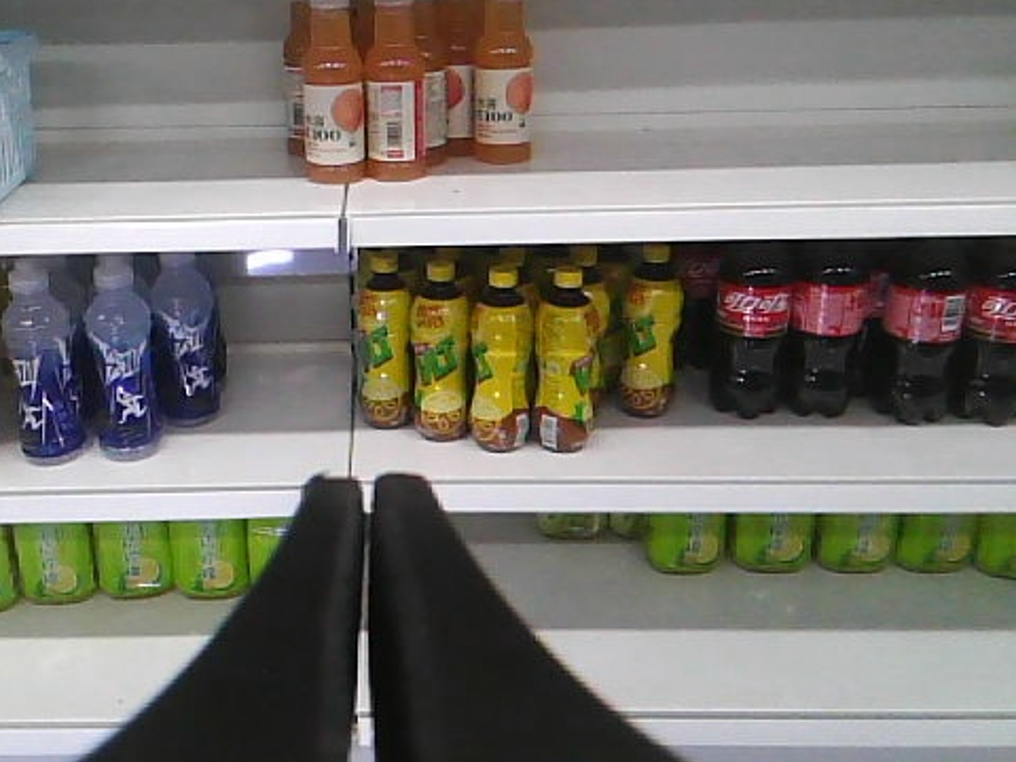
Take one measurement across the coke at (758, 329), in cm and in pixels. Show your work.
Physical span ≈ 7.1 cm
Edges: (718, 326), (785, 332)
Apparent span = √((785 − 718)² + (332 − 326)²) = 67 px
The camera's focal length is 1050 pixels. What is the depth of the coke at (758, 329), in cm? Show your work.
Depth = focal length × physical span / apparent span = 1050 × 7.1 / 67 = 111.3 cm
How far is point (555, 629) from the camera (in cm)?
124.8
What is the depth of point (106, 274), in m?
1.106
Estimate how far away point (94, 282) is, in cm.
112.8
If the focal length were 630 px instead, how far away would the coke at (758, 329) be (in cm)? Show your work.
Depth = focal length × physical span / apparent span = 630 × 7.1 / 67 = 66.8 cm
